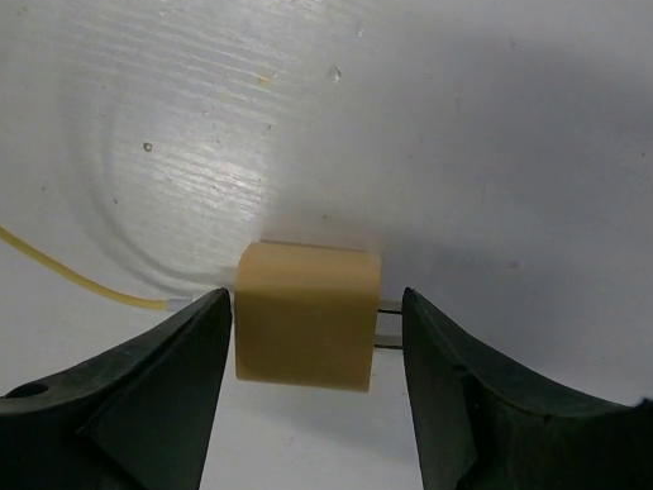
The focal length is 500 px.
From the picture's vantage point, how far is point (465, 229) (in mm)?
158

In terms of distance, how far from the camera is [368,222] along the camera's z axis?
0.160 metres

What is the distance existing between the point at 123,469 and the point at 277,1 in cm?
12.2

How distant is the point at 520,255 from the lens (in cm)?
15.9

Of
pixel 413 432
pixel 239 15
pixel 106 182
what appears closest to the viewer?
pixel 239 15

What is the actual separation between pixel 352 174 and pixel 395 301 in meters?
0.046

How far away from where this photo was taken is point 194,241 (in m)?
0.169

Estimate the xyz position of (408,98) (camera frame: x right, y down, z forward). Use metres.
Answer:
(0.024, -0.043, 0.145)

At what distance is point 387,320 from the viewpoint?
0.172m

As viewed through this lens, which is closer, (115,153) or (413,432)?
(115,153)

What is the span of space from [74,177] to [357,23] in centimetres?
10.4

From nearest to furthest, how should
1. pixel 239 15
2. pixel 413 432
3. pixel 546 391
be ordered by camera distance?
pixel 546 391, pixel 239 15, pixel 413 432

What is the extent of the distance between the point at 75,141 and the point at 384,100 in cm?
9.9

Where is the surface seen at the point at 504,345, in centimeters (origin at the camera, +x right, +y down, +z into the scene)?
(6.2, 3.5, 17.1)

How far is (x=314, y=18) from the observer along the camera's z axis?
0.140m

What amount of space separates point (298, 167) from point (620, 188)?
0.098 m

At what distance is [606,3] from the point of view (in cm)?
13.1

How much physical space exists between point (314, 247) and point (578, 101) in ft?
0.297

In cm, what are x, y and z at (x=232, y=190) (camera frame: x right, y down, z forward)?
(-3.0, -1.8, 16.1)

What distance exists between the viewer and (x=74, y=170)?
6.44 inches

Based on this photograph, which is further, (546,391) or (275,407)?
(275,407)

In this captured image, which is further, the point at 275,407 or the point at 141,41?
the point at 275,407

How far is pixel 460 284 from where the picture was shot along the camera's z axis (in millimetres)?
165
